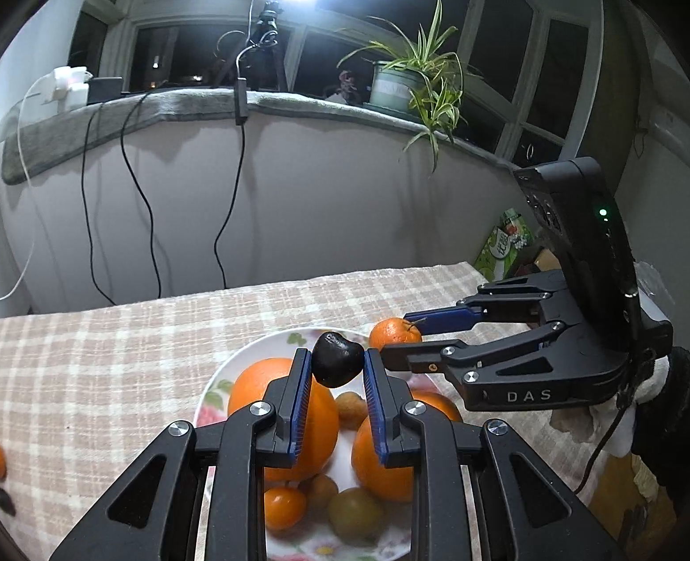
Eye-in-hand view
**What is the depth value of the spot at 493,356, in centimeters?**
12 cm

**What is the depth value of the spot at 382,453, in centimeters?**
7 cm

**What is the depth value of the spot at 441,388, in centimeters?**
23 cm

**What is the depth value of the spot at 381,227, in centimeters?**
56 cm

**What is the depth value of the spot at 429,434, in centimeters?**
7 cm

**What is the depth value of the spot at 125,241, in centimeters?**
33 cm

